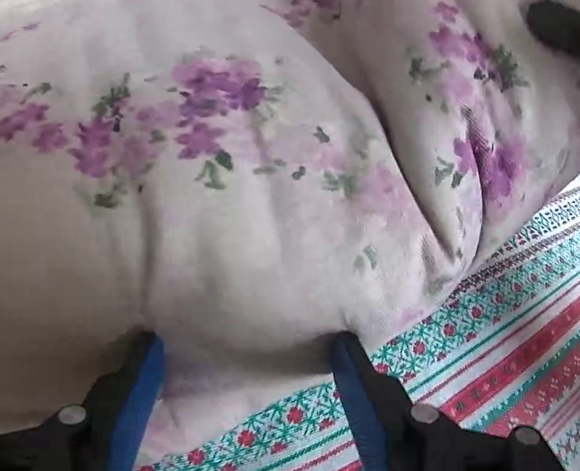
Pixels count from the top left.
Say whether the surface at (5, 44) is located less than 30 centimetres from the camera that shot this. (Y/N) Y
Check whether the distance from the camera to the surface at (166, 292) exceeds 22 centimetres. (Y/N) N
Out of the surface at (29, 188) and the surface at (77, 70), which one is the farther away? The surface at (77, 70).
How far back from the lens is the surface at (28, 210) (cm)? Depth: 10.6 centimetres.
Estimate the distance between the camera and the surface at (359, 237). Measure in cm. Looks like 12.3 centimetres.
